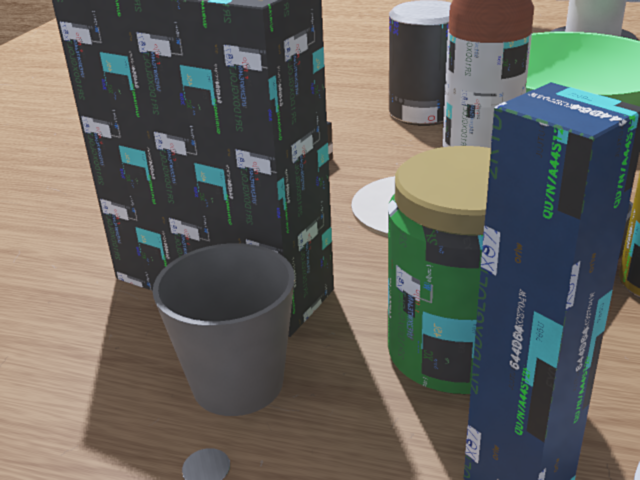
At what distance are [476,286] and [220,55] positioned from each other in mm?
184

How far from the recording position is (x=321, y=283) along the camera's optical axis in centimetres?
51.2

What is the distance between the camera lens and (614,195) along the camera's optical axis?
0.916ft

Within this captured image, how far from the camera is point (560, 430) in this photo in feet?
1.100

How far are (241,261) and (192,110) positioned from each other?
9.3cm

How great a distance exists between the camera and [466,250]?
38.0cm

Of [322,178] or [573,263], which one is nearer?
[573,263]

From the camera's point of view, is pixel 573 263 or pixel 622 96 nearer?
pixel 573 263

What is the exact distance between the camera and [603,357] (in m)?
0.461

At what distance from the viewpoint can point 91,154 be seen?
1.645 feet

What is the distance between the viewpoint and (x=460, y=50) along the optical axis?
62.3 cm

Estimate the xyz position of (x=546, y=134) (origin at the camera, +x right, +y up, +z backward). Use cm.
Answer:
(8.0, 3.7, -26.5)

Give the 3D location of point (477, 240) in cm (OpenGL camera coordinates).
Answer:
(8.0, 0.0, -38.0)

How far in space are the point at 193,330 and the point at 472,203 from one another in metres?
0.157

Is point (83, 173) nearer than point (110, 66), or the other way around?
point (110, 66)

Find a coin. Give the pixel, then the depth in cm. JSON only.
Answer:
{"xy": [206, 465], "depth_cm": 40.0}

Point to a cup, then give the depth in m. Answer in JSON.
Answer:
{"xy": [230, 349], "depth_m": 0.395}

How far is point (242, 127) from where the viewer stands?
0.423 m

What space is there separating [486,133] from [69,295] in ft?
1.202
